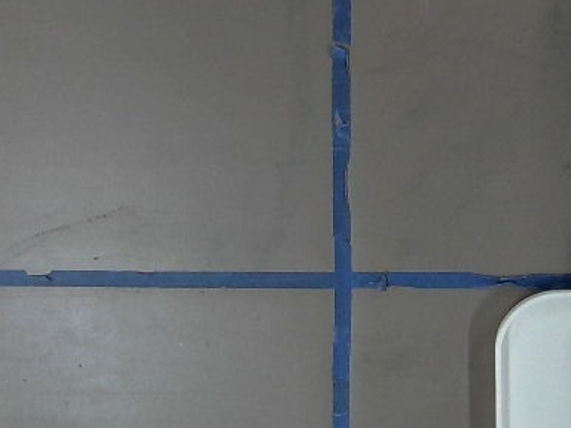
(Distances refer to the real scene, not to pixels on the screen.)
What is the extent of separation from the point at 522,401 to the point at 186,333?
0.202 m

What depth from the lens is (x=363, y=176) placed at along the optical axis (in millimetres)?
390

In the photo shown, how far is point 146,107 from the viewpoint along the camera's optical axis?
0.392 metres

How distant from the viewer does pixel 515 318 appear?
39.2 cm

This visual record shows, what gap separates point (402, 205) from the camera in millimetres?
391

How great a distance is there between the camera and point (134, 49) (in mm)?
387

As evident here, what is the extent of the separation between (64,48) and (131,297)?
5.85 inches

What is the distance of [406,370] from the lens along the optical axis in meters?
0.408

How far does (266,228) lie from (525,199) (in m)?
0.146

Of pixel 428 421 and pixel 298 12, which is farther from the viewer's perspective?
pixel 428 421

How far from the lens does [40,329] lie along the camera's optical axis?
1.381 ft

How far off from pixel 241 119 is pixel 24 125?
0.413ft

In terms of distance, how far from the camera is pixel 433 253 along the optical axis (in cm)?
39.4

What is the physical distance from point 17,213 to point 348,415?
0.759ft

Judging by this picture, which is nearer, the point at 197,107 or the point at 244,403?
the point at 197,107

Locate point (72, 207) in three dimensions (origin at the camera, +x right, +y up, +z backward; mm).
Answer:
(-125, 4, -406)

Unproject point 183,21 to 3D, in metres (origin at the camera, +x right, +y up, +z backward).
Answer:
(-0.056, 0.106, -0.382)

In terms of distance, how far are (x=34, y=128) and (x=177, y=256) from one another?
0.110 meters

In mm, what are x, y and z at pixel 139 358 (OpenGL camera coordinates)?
(-89, -88, -419)

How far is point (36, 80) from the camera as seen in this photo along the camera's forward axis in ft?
1.294
